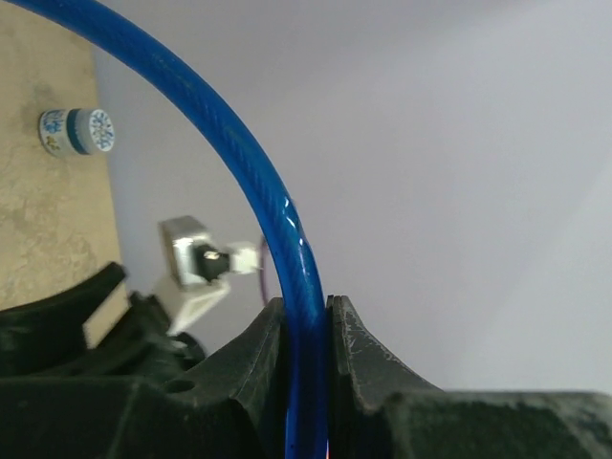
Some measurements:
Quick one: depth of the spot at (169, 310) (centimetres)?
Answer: Roughly 26.9 centimetres
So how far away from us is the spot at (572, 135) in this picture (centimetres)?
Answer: Roughly 68.9 centimetres
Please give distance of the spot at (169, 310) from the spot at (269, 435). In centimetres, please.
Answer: Roughly 20.3 centimetres
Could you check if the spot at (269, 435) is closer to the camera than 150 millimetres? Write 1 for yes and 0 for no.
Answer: 1
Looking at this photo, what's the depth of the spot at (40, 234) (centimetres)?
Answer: Roughly 56.8 centimetres
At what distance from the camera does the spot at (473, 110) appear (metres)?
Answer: Roughly 0.701 metres
